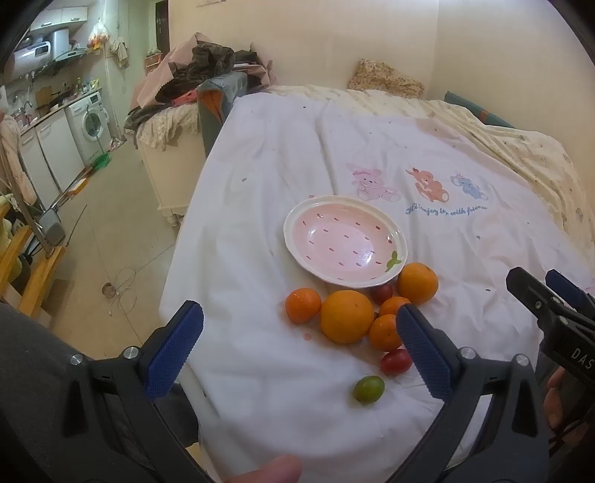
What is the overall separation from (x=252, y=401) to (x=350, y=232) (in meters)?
0.30

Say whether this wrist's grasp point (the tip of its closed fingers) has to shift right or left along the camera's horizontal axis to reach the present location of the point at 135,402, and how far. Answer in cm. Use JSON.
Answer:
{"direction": "left", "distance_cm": 4.6}

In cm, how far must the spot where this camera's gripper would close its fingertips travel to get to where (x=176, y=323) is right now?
7.1

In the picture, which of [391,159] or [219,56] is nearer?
[391,159]

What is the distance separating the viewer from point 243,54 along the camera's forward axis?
1022 mm

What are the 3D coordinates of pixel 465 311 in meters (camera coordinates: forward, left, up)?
(0.256, -0.241, -0.106)

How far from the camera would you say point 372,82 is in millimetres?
1369

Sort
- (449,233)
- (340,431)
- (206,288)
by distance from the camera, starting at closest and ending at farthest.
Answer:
(340,431) → (206,288) → (449,233)

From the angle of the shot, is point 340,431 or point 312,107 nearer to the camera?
point 340,431

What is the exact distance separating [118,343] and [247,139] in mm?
881

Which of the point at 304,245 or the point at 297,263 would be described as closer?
the point at 297,263

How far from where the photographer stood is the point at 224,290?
0.27m

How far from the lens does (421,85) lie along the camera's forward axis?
4.607ft

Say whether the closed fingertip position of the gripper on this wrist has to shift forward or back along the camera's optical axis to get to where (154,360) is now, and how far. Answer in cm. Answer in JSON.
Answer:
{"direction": "back", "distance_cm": 7.1}

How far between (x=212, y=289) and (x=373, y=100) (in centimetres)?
123.9

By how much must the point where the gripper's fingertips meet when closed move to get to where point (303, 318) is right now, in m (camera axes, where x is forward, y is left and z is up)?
(0.117, -0.006, -0.056)

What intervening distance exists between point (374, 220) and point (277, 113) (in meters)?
0.53

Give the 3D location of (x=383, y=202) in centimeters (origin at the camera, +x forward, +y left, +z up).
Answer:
(45.1, -17.6, 7.5)

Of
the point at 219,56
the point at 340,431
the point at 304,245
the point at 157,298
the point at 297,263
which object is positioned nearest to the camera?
the point at 340,431

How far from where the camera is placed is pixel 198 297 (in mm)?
276

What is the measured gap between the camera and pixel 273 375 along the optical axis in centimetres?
20.0

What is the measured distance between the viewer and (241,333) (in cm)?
22.8

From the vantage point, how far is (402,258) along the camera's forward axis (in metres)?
0.32

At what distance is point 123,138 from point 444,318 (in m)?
3.14

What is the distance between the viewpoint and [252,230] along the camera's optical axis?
0.33 m

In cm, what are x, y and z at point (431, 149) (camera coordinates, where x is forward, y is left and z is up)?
(66.3, -46.3, 31.1)

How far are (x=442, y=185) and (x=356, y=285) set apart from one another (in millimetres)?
438
